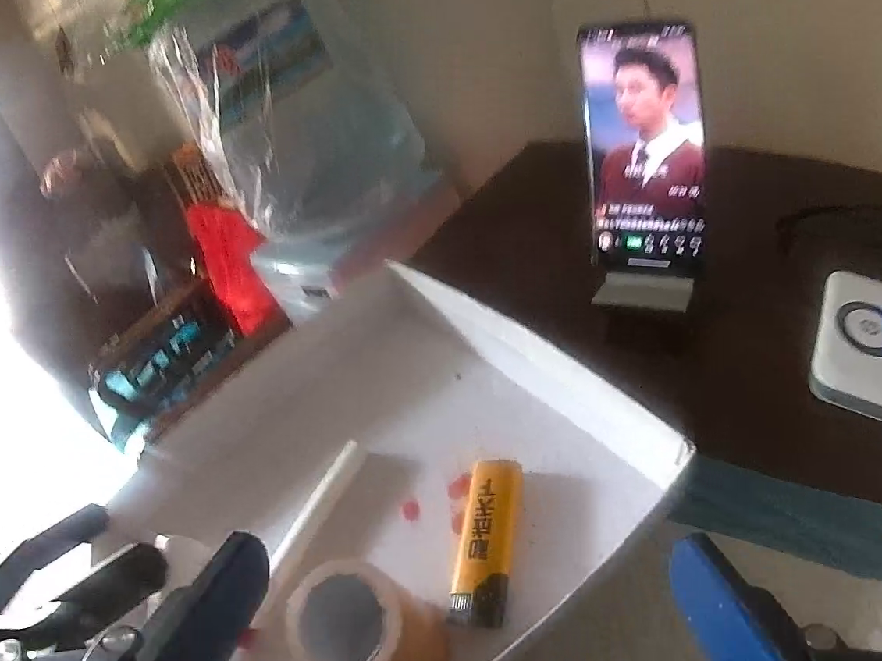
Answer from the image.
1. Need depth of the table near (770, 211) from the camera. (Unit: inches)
11.8 inches.
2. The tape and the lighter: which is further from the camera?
The lighter.
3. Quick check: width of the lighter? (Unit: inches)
0.9 inches.
